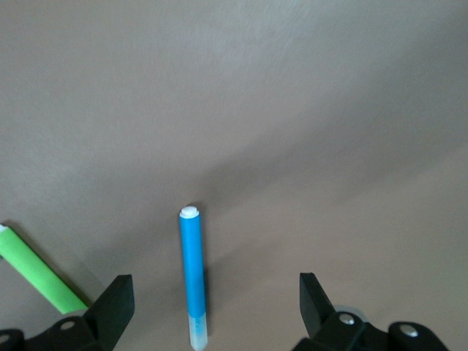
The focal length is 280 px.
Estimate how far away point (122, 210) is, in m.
0.225
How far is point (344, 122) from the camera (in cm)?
23.0
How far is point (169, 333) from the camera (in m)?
0.258
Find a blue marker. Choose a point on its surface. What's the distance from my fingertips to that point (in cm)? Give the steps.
Where the fingertips would meet: pixel (217, 279), depth: about 16.4 cm
Blue marker: pixel (191, 226), depth: about 22.2 cm
Ahead = object depth - fingertip depth = 22.2 - 16.4 = 5.8 cm
Right of the fingertips: about -2.4 cm
Down from the fingertips: about -2.1 cm
Straight-line distance = sqrt(ahead^2 + right^2 + down^2) = sqrt(5.8^2 + (-2.4)^2 + (-2.1)^2) = 6.6 cm
